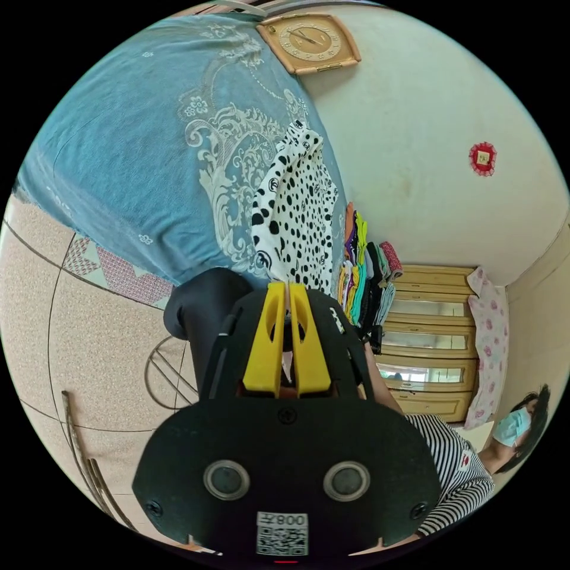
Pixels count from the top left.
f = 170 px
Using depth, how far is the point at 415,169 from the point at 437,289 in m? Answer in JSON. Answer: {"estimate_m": 1.502}
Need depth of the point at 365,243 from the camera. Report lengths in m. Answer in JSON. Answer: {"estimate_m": 1.121}
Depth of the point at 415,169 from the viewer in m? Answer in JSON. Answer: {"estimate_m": 0.757}
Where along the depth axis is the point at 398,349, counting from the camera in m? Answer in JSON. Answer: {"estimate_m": 1.620}
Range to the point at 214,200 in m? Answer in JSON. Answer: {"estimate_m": 0.217}
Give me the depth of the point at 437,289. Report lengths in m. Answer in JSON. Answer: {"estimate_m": 1.557}
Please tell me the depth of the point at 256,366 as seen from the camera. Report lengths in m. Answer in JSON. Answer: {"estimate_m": 0.068}
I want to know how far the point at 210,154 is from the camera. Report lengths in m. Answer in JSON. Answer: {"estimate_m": 0.196}
